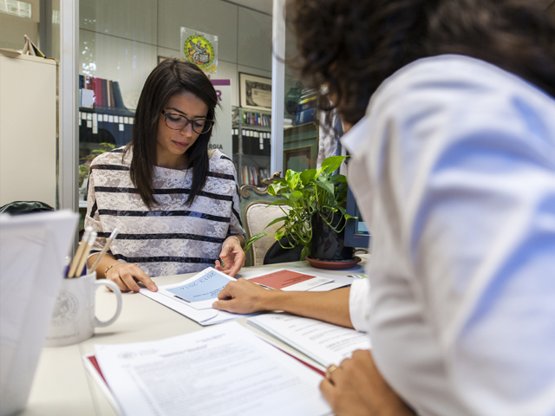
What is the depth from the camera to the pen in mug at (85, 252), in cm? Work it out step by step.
Opposite edges: (95, 231), (76, 277)
True size across the line of sight ~ 8.4 cm
Size in pixels = sqrt((95 - 76)**2 + (277 - 231)**2) = 50 px
Focal length ~ 340 px
Depth = focal length * true size / size in pixels = 340 * 8.4 / 50 = 57.1 cm
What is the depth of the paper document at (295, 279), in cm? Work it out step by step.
Opposite edges: (250, 278), (325, 283)
True size across the line of sight ~ 23.0 cm
Size in pixels = sqrt((325 - 250)**2 + (283 - 278)**2) = 75 px
Depth = focal length * true size / size in pixels = 340 * 23.0 / 75 = 104.3 cm
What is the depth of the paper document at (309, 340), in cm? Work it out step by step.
Opposite edges: (249, 318), (369, 348)
True size across the line of sight ~ 22.5 cm
Size in pixels = sqrt((369 - 249)**2 + (348 - 318)**2) = 124 px
Depth = focal length * true size / size in pixels = 340 * 22.5 / 124 = 61.7 cm
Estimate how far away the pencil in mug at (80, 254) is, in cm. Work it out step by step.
Opposite edges: (90, 226), (69, 278)
True size across the line of sight ~ 9.4 cm
Size in pixels = sqrt((90 - 69)**2 + (278 - 226)**2) = 56 px
Depth = focal length * true size / size in pixels = 340 * 9.4 / 56 = 57.1 cm
